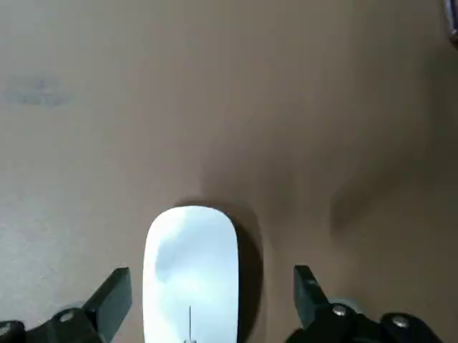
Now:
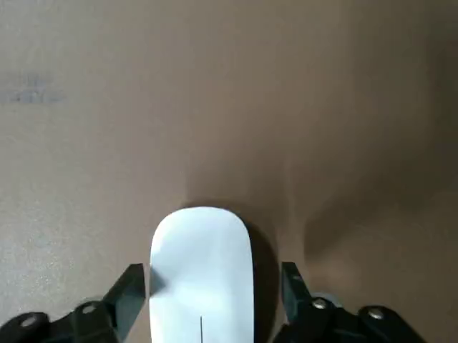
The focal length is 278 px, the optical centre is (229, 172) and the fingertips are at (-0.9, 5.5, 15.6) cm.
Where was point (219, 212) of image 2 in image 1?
[210, 211]
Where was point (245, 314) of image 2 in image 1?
[230, 306]
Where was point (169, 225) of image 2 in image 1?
[162, 223]
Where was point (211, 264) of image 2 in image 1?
[200, 260]
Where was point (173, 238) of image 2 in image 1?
[166, 235]
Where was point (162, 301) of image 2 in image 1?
[153, 295]
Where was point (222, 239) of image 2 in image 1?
[211, 236]
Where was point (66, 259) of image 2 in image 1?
[57, 260]
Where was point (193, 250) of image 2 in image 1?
[184, 246]
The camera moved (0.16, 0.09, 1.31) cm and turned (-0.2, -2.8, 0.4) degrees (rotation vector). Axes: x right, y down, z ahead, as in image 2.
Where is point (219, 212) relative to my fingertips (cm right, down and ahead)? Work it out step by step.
In image 1: (210, 211)
Lens distortion: small
Corrected for the turn = (210, 211) rotated by (0.2, 2.8, -0.4) degrees = (224, 210)
Parallax in x = 224 − 219 = 5 px, too small to triangulate
Depth by eye ≈ 15.5 cm
Right of the camera = (x − centre x) × depth / focal length = (219 − 229) × 15.5 / 278 = -0.6 cm
Down from the camera = (y − centre y) × depth / focal length = (212 − 172) × 15.5 / 278 = 2.2 cm
Offset = (right, down, depth) − fingertips = (-0.6, 2.2, 15.5) − (-0.9, 5.5, 15.6) = (0.3, -3.3, -0.1) cm
If I closed now, would that point be between the fingertips? no
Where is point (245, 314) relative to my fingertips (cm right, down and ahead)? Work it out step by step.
In image 1: (230, 306)
Lens distortion: small
Corrected for the turn = (230, 306) rotated by (0.2, 2.8, -0.4) degrees = (245, 305)
Parallax in y = 305 − 314 = -9 px, too small to triangulate
Depth by eye ≈ 15.0 cm
Right of the camera = (x − centre x) × depth / focal length = (245 − 229) × 15.0 / 278 = 0.9 cm
Down from the camera = (y − centre y) × depth / focal length = (314 − 172) × 15.0 / 278 = 7.7 cm
Offset = (right, down, depth) − fingertips = (0.9, 7.7, 15.0) − (-0.9, 5.5, 15.6) = (1.8, 2.2, -0.6) cm
If I closed now, would that point be between the fingertips? no
